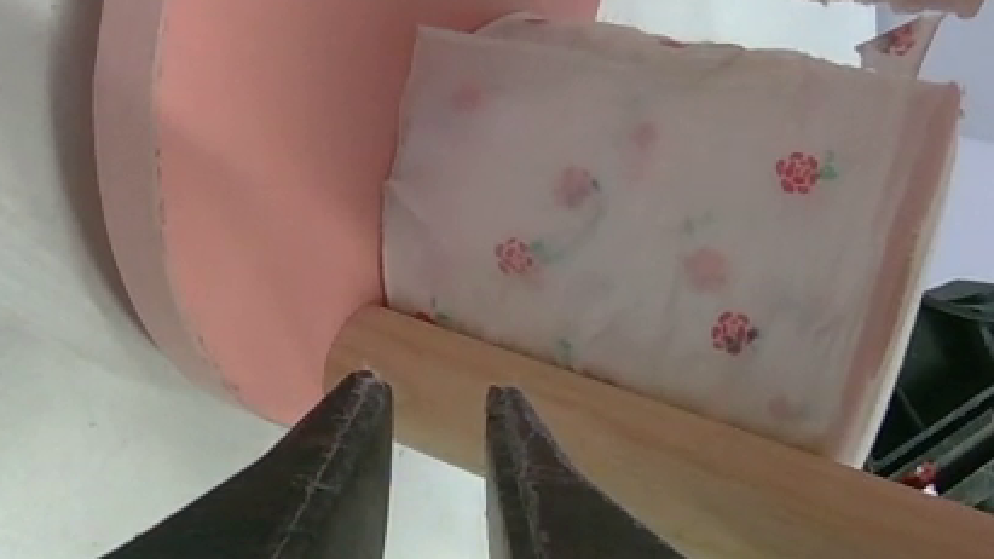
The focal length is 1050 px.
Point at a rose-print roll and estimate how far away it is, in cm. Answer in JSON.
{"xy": [666, 202], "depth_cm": 22.6}
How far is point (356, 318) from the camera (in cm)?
25.6
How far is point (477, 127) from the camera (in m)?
0.247
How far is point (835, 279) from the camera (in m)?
0.209
